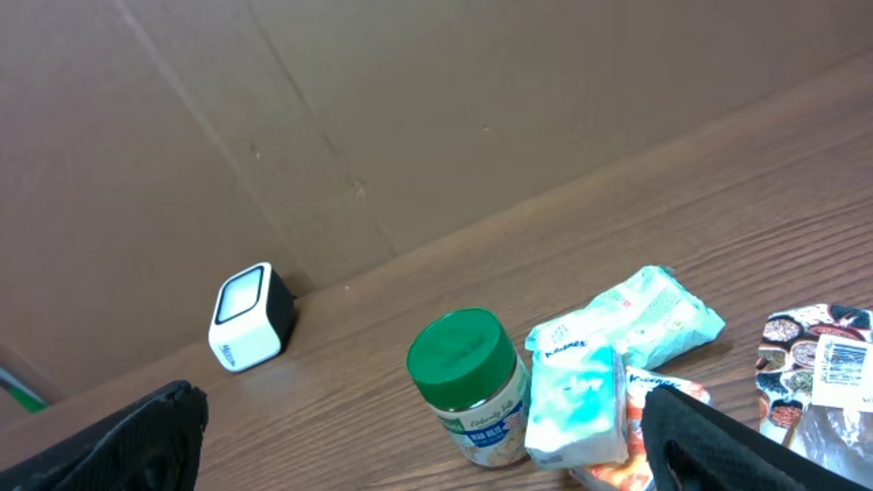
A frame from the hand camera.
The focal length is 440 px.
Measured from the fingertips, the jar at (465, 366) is 6.5 inches away.
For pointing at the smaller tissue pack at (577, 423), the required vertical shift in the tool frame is down.
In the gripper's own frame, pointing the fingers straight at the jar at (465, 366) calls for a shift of 0.7 inches to the right and 3.9 inches down.
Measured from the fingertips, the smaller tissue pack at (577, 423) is 6.5 inches away.
